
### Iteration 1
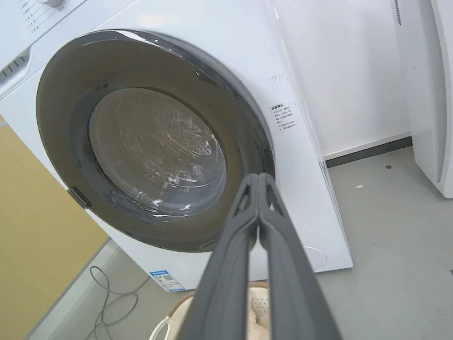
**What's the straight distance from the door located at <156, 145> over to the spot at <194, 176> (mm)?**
110

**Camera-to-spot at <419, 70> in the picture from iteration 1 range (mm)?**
490


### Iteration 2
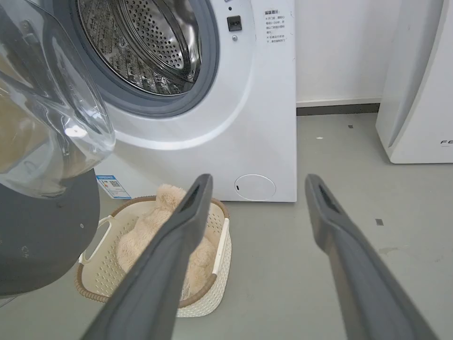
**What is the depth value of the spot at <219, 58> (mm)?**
432

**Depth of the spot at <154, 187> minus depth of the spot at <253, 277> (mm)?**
172

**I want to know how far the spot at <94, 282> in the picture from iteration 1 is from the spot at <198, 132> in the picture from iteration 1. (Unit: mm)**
1090

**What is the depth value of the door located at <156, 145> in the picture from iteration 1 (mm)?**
546

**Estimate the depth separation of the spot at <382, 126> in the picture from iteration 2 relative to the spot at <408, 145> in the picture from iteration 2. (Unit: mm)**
112

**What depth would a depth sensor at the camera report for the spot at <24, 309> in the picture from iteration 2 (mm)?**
634

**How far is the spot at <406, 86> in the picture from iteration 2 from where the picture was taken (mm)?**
549

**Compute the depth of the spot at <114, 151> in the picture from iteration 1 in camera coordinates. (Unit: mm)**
555

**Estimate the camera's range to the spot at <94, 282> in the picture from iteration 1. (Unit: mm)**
1179

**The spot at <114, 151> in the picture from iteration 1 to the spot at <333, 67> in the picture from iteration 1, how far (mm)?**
729

